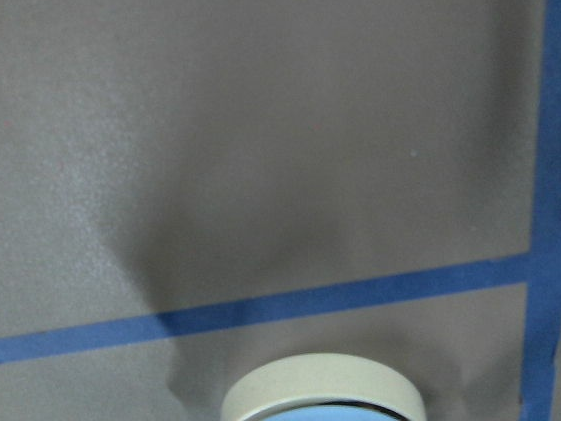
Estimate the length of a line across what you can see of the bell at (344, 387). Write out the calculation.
Actual size ~ 5.8 cm
Edges: (231, 387), (415, 387)
Apparent size = 415 - 231 = 184 px
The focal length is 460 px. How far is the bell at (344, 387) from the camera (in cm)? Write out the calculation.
Depth = focal length * actual size / apparent size = 460 * 5.8 / 184 = 14.5 cm
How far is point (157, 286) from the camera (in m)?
0.14
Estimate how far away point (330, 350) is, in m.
0.15
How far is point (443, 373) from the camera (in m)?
0.16
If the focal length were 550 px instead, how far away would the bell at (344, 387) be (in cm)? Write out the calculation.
Depth = focal length * actual size / apparent size = 550 * 5.8 / 184 = 17.3 cm
